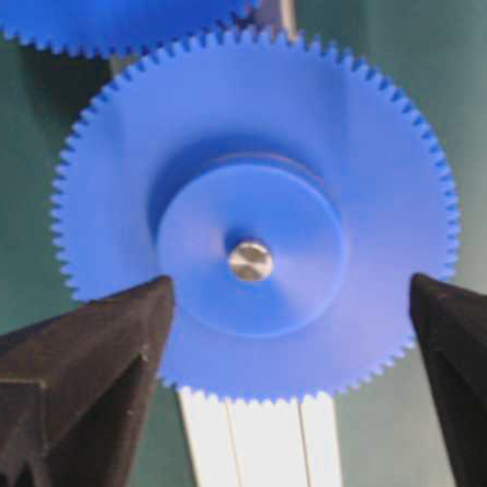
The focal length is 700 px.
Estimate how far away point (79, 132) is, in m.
0.188
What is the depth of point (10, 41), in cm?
25.6
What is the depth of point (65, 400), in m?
0.109
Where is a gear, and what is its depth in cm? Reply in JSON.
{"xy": [251, 165], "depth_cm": 17.5}
